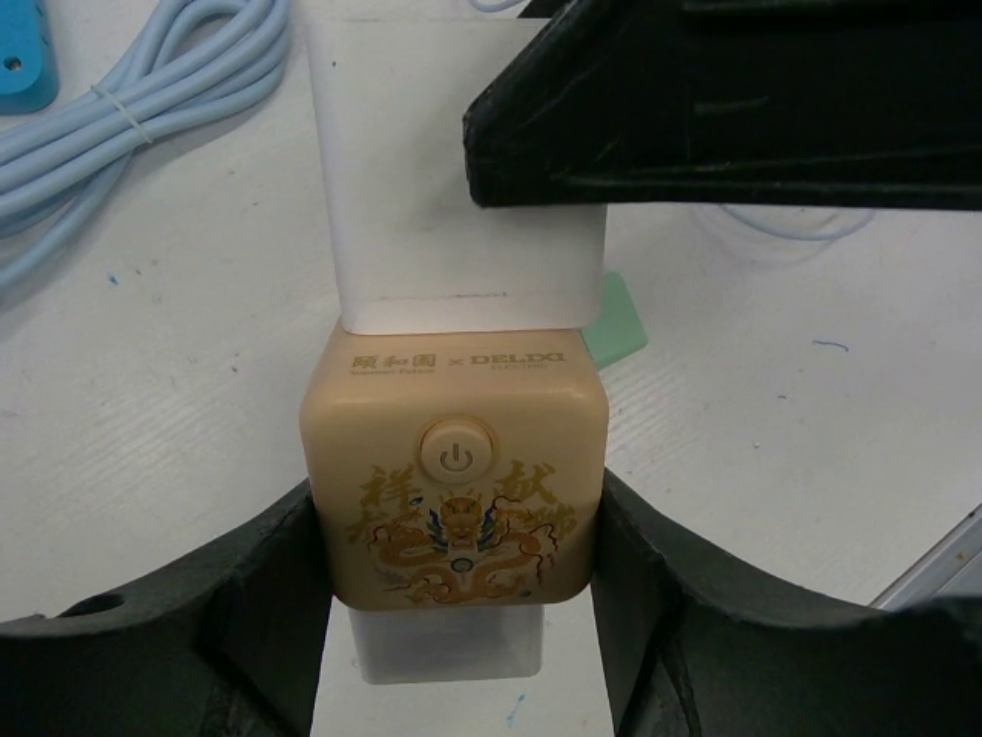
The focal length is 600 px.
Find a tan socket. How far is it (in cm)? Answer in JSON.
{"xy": [454, 446], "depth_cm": 10.3}
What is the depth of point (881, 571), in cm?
33.7
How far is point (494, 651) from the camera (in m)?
0.143
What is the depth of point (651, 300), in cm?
31.5
